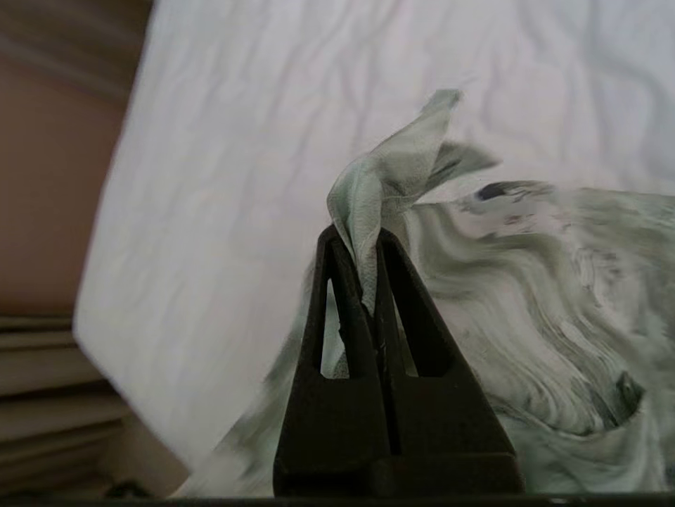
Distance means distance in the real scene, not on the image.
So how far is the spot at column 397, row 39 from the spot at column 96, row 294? 59.7 centimeters
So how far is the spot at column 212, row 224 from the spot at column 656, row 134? 45.7 centimeters
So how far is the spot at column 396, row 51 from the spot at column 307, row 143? 12.7 centimeters
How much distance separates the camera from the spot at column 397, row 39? 42.4 centimeters
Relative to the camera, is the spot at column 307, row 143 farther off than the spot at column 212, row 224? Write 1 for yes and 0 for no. 0
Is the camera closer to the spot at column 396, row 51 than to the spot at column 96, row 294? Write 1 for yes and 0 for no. 1
